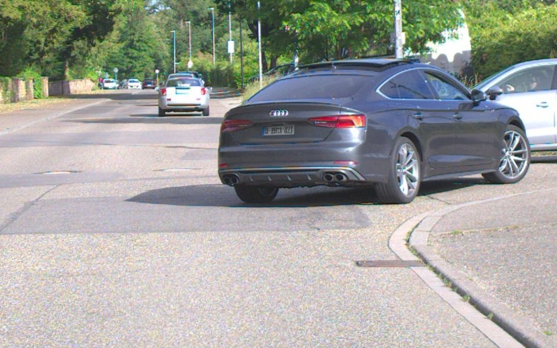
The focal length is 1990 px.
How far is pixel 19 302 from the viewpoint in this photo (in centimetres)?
1271

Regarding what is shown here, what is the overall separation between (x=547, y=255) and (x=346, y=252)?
184cm

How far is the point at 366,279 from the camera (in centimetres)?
1422

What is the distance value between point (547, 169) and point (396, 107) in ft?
18.3

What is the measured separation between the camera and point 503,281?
45.1ft

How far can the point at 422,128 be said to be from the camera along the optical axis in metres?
19.3

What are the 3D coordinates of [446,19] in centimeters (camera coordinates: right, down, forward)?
(441, -403, 5248)

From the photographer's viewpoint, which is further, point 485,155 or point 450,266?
point 485,155

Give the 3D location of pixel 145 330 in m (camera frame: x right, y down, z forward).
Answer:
(-0.76, 0.89, 11.45)

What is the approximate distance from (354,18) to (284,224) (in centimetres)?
3404

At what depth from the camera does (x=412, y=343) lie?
1095 centimetres

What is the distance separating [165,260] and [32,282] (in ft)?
5.33

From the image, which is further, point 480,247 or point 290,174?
point 290,174

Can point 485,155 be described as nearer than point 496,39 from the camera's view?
Yes

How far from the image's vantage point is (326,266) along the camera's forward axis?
15045 mm

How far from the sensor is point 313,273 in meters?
14.6

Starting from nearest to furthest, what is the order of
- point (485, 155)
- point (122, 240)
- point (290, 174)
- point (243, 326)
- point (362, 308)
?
point (243, 326)
point (362, 308)
point (122, 240)
point (290, 174)
point (485, 155)

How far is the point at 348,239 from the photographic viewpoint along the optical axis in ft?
55.4

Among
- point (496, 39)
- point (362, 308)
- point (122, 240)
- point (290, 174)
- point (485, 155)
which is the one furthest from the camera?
point (496, 39)

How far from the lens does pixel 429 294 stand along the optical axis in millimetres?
13400

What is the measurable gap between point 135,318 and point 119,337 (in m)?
0.87

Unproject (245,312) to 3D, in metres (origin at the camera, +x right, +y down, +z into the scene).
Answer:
(-0.20, 0.84, 12.26)

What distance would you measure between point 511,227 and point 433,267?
1954 millimetres
